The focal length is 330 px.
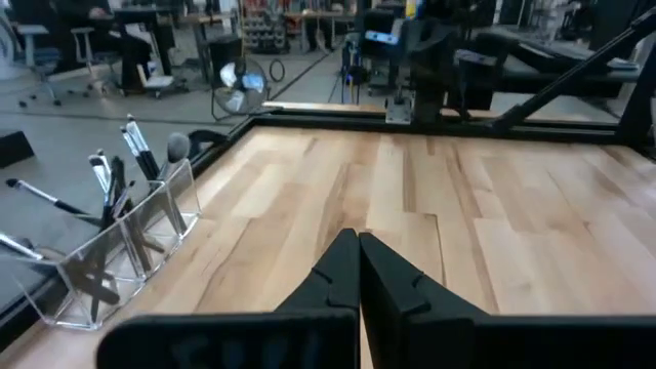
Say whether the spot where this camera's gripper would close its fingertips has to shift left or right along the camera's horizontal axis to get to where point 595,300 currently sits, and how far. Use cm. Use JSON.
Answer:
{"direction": "right", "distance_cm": 23.4}

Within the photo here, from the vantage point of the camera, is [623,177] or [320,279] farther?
[623,177]

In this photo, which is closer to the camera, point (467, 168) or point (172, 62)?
point (467, 168)

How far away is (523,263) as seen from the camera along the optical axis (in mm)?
347

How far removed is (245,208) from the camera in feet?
1.460

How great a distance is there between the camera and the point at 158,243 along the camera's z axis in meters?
0.354

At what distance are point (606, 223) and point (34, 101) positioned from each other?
510.9 centimetres

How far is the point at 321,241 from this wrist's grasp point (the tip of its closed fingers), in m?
0.277

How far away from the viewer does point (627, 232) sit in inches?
15.35

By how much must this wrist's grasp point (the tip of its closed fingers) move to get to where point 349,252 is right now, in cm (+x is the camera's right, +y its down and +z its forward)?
(-0.5, -0.2, -2.3)

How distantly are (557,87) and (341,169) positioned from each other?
0.414 metres

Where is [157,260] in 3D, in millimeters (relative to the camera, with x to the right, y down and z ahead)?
(-184, 78, 350)

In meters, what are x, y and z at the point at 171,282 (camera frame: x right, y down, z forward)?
(-0.159, 0.095, 0.330)

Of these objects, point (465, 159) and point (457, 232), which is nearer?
point (457, 232)

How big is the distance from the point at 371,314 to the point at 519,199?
0.447m

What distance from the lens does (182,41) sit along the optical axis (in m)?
4.359

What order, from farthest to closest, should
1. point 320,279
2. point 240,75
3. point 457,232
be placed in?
point 240,75 → point 457,232 → point 320,279

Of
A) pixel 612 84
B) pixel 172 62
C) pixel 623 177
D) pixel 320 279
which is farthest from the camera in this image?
pixel 172 62

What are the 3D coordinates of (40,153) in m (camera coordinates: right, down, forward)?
(-2.312, -0.272, 2.612)

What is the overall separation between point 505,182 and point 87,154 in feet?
9.969

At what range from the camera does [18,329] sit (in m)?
0.278

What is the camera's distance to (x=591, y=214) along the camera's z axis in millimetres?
420

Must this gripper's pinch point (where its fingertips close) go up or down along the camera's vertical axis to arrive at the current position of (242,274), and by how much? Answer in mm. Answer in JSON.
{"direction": "down", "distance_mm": 70}

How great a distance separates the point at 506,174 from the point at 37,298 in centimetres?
58.7

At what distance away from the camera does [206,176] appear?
1.717ft

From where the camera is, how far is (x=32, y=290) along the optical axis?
277mm

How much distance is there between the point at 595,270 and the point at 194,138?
0.600 meters
